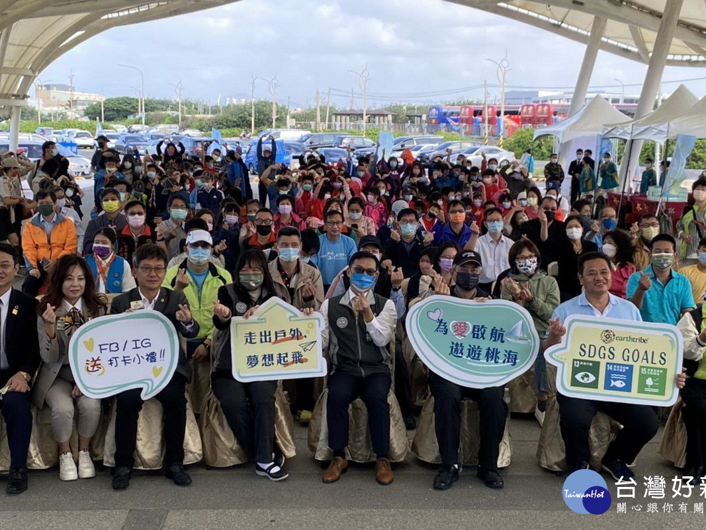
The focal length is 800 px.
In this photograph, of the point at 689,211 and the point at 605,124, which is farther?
the point at 605,124

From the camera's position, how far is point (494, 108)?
220 ft

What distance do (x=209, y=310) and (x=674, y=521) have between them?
3356mm

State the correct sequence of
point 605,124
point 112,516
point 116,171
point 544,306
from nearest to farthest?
point 112,516 → point 544,306 → point 116,171 → point 605,124

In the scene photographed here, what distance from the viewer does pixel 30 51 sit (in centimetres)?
3522

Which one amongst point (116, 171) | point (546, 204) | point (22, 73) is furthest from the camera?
point (22, 73)

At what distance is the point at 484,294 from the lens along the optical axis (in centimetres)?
702

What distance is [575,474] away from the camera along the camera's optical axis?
197 inches

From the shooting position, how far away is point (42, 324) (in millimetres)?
5046

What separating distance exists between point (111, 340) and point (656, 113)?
16602 mm

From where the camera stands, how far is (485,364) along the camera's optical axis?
513 cm

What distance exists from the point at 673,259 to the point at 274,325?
307cm

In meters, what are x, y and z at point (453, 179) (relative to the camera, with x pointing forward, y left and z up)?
(15.65, -1.98, 1.67)

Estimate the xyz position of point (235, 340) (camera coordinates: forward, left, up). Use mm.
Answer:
(5192, 760, -488)

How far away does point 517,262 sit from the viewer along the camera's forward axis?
19.9 feet

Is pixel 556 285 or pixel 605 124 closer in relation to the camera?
pixel 556 285

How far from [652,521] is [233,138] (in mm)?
54868

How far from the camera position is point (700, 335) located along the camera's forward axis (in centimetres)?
500

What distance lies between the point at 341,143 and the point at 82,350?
3794 centimetres

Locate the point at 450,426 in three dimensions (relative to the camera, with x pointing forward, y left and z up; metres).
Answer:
(4.98, -0.61, -1.01)

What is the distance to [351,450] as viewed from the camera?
5.28m

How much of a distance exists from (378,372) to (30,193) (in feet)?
63.5

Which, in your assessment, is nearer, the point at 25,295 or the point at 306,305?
the point at 25,295
